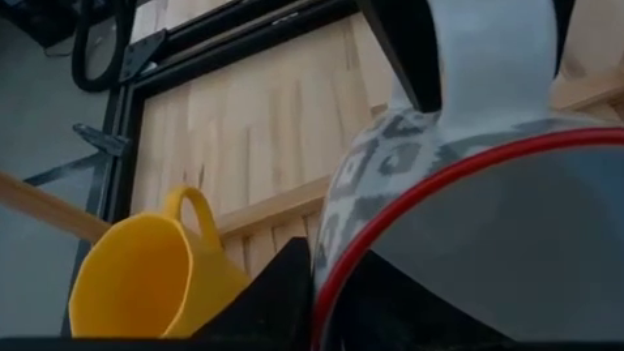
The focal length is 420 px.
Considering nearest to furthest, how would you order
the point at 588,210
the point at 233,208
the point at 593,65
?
1. the point at 588,210
2. the point at 593,65
3. the point at 233,208

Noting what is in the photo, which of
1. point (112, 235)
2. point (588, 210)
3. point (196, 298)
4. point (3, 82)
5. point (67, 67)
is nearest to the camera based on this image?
point (588, 210)

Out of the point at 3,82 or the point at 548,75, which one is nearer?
the point at 548,75

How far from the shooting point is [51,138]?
7.273 ft

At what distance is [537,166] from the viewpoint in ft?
0.322

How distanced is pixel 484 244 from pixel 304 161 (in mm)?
250

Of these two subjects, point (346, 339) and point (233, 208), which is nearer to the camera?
point (346, 339)

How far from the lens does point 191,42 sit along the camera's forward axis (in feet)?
1.597

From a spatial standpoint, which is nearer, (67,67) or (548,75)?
(548,75)

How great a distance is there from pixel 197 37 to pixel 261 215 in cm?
26.2

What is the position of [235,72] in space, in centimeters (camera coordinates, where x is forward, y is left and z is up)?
(44.3, 8.0, 10.8)

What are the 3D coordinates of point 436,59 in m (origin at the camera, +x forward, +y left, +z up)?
(0.079, -0.023, 0.021)

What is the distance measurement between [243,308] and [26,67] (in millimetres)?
3361

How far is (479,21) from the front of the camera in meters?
0.070

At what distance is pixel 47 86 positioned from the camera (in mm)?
2497

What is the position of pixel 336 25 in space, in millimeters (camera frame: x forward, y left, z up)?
(419, -23, 147)

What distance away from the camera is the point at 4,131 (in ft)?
8.061

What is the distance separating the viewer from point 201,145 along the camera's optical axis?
410mm

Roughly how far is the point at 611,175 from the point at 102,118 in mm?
2337

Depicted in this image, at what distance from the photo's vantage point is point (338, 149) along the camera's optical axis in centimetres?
34.5

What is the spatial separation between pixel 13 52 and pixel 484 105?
3672mm

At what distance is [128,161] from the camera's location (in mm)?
429
